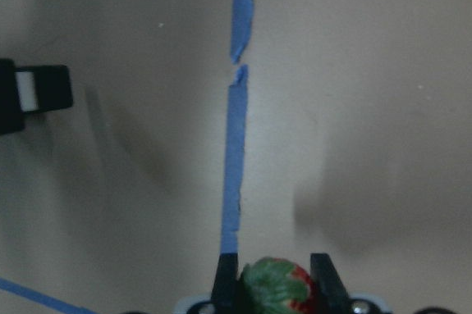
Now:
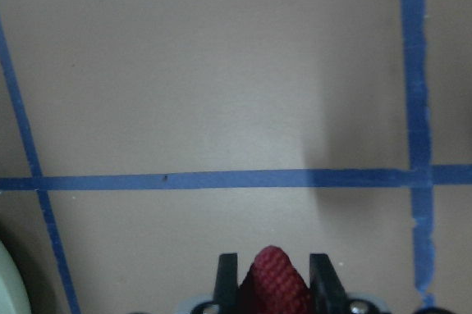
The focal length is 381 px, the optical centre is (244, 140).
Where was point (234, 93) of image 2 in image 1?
out of view
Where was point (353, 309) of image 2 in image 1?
on the gripper
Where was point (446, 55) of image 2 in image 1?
out of view
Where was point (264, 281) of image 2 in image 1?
moved
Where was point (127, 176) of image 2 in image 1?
out of view
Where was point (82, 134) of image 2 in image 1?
out of view
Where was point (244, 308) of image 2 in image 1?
moved
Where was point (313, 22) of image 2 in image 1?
out of view
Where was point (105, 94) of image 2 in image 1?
out of view
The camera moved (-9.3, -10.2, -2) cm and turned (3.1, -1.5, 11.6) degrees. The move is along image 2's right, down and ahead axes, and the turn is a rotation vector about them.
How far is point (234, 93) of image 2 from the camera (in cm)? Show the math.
Match in image 1: out of view, so can't triangulate
Depth by eye ≈ 19.9 cm
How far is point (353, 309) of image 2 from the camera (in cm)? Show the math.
Match in image 1: it moves with the camera, so can't triangulate
Depth by eye ≈ 11.2 cm
